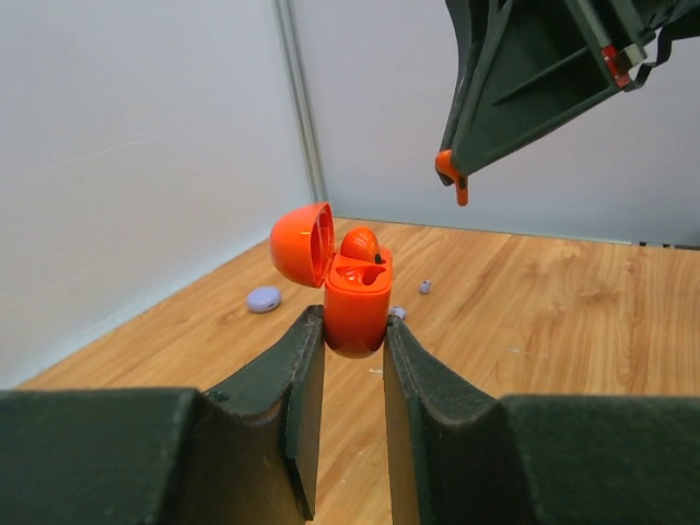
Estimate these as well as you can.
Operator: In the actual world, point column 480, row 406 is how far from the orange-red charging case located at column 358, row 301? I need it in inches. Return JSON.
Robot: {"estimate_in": 2.2}
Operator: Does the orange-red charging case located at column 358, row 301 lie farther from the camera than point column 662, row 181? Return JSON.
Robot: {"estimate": false}
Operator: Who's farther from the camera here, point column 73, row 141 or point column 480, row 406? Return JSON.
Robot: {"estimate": "point column 73, row 141"}
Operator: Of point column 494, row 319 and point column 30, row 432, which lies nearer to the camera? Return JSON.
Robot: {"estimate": "point column 30, row 432"}
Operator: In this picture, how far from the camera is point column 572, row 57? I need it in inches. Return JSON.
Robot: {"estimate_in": 7.6}
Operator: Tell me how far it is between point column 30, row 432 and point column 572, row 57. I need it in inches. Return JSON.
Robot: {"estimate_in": 9.1}
